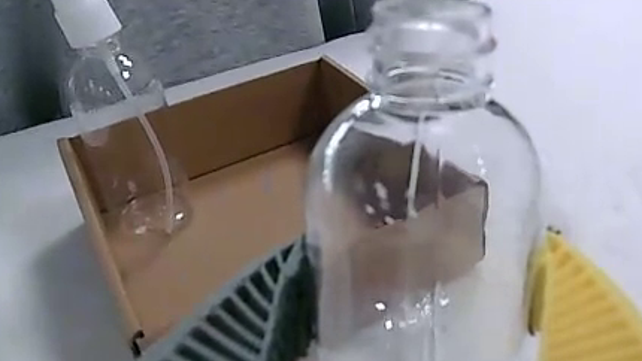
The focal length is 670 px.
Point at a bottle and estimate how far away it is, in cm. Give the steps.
Position in the image: (109, 87)
Edges: (66, 108), (150, 74)
Size in pixels = √((150 − 66)² + (108 − 74)²) = 91 px
Physical size ≈ 4.6 cm
Depth = focal length × physical size / size in pixels = 670 × 4.6 / 91 = 33.9 cm
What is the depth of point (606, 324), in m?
0.100
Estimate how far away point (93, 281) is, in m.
0.372
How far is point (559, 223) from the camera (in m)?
0.374
